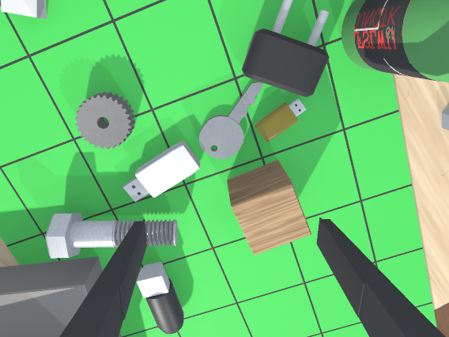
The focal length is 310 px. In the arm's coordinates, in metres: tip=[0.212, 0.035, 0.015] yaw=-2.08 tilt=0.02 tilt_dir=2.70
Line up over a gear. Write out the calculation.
Gear: pixel (98, 124)
Going straight down, the gripper lands at: (223, 172)
Error right in the picture: about -0.068 m
Error up in the picture: about 0.034 m
Picture right, in the arm's axes = (cos(yaw), sin(yaw)) = (cos(-2.08), sin(-2.08)) = (-0.487, -0.873)
Picture up, in the arm's axes = (-sin(yaw), cos(yaw)) = (0.873, -0.487)
Move = error right * picture right + error up * picture up = -0.068 * (-0.487, -0.873) + 0.034 * (0.873, -0.487) = (0.063, 0.043) m
Target = tip + move = (0.212, 0.035) + (0.063, 0.043) = (0.275, 0.078) m
Distance to move = sqrt(0.063^2 + 0.043^2) = 0.076 m
Lined up already (within 0.02 m)? 0.076 >= 0.02, so no
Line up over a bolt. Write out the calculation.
Bolt: pixel (100, 233)
Going straight down, the gripper lands at: (223, 172)
Error right in the picture: about -0.072 m
Error up in the picture: about -0.029 m
Picture right, in the arm's axes = (cos(yaw), sin(yaw)) = (cos(-2.08), sin(-2.08)) = (-0.487, -0.873)
Picture up, in the arm's axes = (-sin(yaw), cos(yaw)) = (0.873, -0.487)
Move = error right * picture right + error up * picture up = -0.072 * (-0.487, -0.873) + (-0.029) * (0.873, -0.487) = (0.010, 0.077) m
Target = tip + move = (0.212, 0.035) + (0.010, 0.077) = (0.222, 0.112) m
Distance to move = sqrt(0.010^2 + 0.077^2) = 0.078 m
Lined up already (within 0.02 m)? 0.078 >= 0.02, so no
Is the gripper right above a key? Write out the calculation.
Key: pixel (228, 126)
Going straight down, the gripper lands at: (223, 172)
Error right in the picture: about 0.002 m
Error up in the picture: about 0.030 m
Picture right, in the arm's axes = (cos(yaw), sin(yaw)) = (cos(-2.08), sin(-2.08)) = (-0.487, -0.873)
Picture up, in the arm's axes = (-sin(yaw), cos(yaw)) = (0.873, -0.487)
Move = error right * picture right + error up * picture up = 0.002 * (-0.487, -0.873) + 0.030 * (0.873, -0.487) = (0.025, -0.016) m
Target = tip + move = (0.212, 0.035) + (0.025, -0.016) = (0.237, 0.019) m
Distance to move = sqrt(0.025^2 + (-0.016)^2) = 0.030 m
Lined up (within 0.02 m)? 0.030 >= 0.02, so no
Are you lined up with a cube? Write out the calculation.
Cube: pixel (267, 207)
Going straight down, the gripper lands at: (223, 172)
Error right in the picture: about 0.020 m
Error up in the picture: about -0.006 m
Picture right, in the arm's axes = (cos(yaw), sin(yaw)) = (cos(-2.08), sin(-2.08)) = (-0.487, -0.873)
Picture up, in the arm's axes = (-sin(yaw), cos(yaw)) = (0.873, -0.487)
Move = error right * picture right + error up * picture up = 0.020 * (-0.487, -0.873) + (-0.006) * (0.873, -0.487) = (-0.015, -0.015) m
Target = tip + move = (0.212, 0.035) + (-0.015, -0.015) = (0.197, 0.020) m
Distance to move = sqrt((-0.015)^2 + (-0.015)^2) = 0.021 m
Lined up (within 0.02 m)? 0.021 >= 0.02, so no
